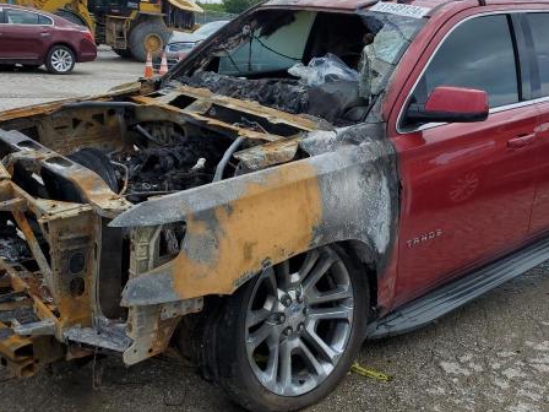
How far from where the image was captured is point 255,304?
2.81m

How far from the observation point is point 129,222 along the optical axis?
224cm

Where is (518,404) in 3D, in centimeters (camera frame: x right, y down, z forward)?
(117, 95, 307)

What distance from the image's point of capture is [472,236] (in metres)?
3.42

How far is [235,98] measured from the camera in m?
3.74

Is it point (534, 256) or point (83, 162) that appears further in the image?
point (534, 256)

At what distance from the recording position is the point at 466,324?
3836 millimetres

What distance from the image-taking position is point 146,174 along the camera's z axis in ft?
11.6

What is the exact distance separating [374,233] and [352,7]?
55.7 inches

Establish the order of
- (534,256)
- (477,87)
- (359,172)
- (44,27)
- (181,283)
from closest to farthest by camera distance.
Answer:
(181,283) < (359,172) < (477,87) < (534,256) < (44,27)

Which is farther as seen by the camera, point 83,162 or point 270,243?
point 83,162

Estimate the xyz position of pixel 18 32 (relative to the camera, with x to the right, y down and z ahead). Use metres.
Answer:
(-5.66, -3.85, 14.85)

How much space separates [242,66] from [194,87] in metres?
0.40

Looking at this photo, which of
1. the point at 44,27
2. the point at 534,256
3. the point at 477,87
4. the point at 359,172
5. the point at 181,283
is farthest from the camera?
the point at 44,27

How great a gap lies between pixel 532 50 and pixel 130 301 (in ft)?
8.91

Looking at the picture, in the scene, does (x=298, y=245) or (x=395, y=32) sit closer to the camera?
(x=298, y=245)

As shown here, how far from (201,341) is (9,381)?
43.7 inches

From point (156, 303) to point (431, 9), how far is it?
2.07 metres

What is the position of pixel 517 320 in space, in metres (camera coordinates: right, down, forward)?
(1.49, 0.70, 3.92)

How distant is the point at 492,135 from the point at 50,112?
2.51 m

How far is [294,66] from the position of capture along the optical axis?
395cm

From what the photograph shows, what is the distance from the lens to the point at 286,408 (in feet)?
9.28

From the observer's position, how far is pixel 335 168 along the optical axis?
8.98 feet
